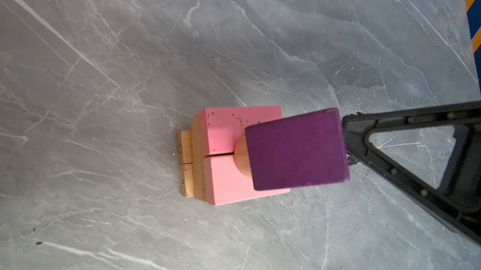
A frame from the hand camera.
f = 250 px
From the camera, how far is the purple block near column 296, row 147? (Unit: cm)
10.8 centimetres.

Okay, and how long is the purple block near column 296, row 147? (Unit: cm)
4.2 centimetres.

